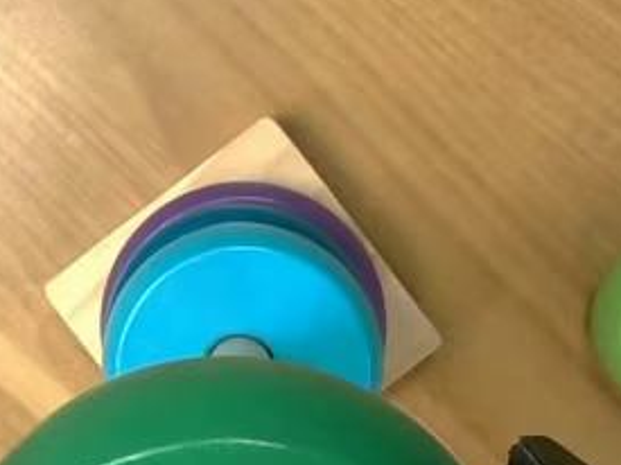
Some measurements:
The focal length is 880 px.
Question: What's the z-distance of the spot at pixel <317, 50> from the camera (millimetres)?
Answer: Approx. 269 millimetres

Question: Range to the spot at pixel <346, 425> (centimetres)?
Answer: Approx. 8.5 centimetres

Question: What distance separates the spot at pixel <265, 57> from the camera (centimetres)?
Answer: Approx. 26.8 centimetres

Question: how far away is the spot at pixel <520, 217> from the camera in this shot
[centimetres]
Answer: Approx. 28.1 centimetres

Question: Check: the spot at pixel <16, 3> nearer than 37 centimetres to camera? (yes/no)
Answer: Yes

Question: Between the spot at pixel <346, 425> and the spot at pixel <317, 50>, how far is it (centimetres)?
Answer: Approx. 19.9 centimetres

